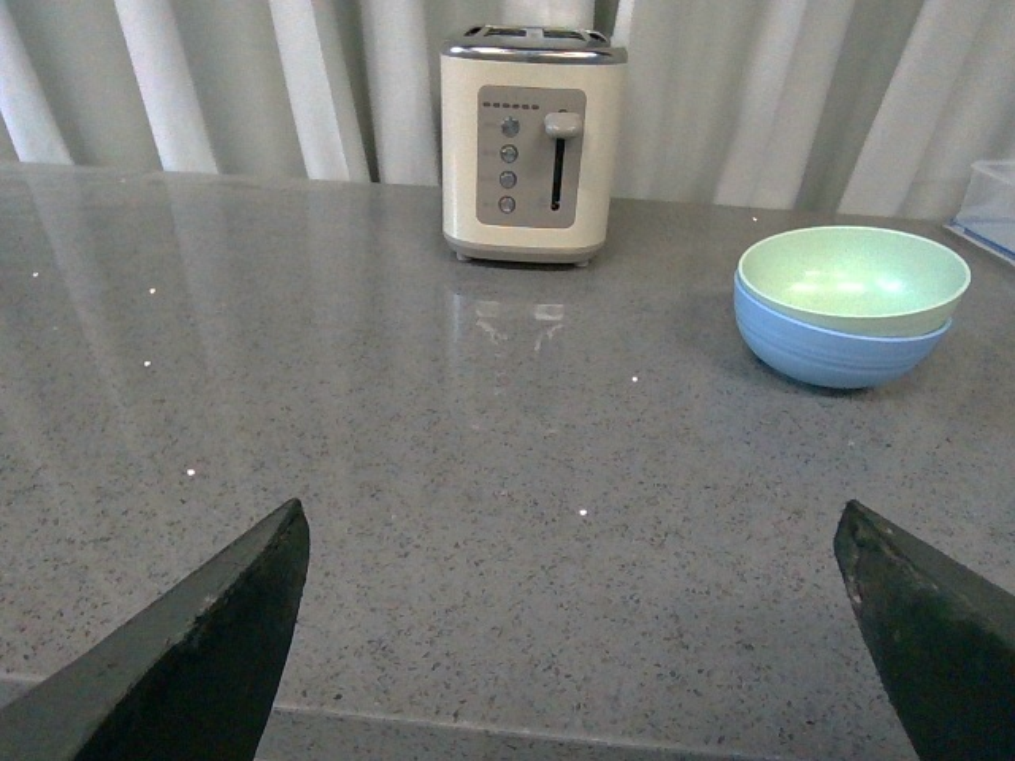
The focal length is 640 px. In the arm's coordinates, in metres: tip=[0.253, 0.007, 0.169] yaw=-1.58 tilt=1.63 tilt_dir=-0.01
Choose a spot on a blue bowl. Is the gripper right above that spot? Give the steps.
Blue bowl: at (815, 355)
Spot straight below the gripper: below the image
Gap right in the image ≈ 0.183 m
Gap up in the image ≈ 0.274 m
Image right, in the arm's axes = (cos(yaw), sin(yaw)) = (cos(-1.58), sin(-1.58)) = (-0.009, -1.000)
Image up, in the arm's axes = (-sin(yaw), cos(yaw)) = (1.000, -0.009)
Move = gap right × image right + gap up × image up = 0.183 × (-0.009, -1.000) + 0.274 × (1.000, -0.009) = (0.272, -0.185) m
Goal = tip + move = (0.253, 0.007) + (0.272, -0.185) = (0.525, -0.178) m
Distance to move = √(0.272² + (-0.185)²) = 0.329 m
Lined up (within 0.02 m)? 0.329 ≥ 0.02, so no
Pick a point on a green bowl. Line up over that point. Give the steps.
Green bowl: at (861, 281)
Spot straight below the gripper: below the image
Gap right in the image ≈ 0.252 m
Gap up in the image ≈ 0.363 m
Image right, in the arm's axes = (cos(yaw), sin(yaw)) = (cos(-1.58), sin(-1.58)) = (-0.009, -1.000)
Image up, in the arm's axes = (-sin(yaw), cos(yaw)) = (1.000, -0.009)
Move = gap right × image right + gap up × image up = 0.252 × (-0.009, -1.000) + 0.363 × (1.000, -0.009) = (0.361, -0.255) m
Goal = tip + move = (0.253, 0.007) + (0.361, -0.255) = (0.614, -0.248) m
Distance to move = √(0.361² + (-0.255)²) = 0.442 m
Lined up before the move (within 0.02 m)? 0.442 ≥ 0.02, so no
